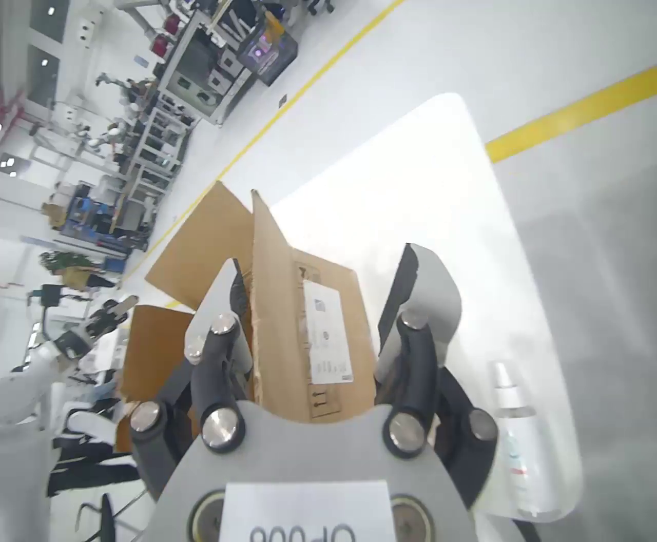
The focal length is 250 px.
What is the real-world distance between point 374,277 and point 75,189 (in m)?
6.475

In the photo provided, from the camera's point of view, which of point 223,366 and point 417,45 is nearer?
point 223,366

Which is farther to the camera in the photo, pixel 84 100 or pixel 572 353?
pixel 84 100

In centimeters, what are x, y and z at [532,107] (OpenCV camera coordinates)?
(80.4, -58.4, 85.0)

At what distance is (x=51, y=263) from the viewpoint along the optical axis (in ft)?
14.220

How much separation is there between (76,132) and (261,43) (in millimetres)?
4841

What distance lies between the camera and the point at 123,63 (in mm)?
3965

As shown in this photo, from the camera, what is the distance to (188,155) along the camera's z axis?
4563 millimetres

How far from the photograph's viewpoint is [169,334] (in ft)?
1.491

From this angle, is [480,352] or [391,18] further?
[391,18]

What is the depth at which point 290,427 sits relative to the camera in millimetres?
59

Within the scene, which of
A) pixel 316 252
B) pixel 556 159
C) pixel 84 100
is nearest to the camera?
pixel 316 252

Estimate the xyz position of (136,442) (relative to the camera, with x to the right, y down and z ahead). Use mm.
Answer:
(-50, 50, 64)

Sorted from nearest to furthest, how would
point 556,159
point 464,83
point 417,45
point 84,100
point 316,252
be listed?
point 316,252, point 556,159, point 464,83, point 417,45, point 84,100

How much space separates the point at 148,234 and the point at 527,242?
5623 millimetres

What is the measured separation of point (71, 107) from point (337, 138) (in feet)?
19.632

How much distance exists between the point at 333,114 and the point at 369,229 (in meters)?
1.709

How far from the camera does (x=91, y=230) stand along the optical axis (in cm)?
457.0

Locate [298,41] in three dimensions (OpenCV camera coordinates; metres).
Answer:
(-0.248, -2.575, 2.739)

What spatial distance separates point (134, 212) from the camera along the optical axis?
451.5 cm

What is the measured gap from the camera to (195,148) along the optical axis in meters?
4.395

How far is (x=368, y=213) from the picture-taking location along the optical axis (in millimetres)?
481

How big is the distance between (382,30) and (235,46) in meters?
1.537
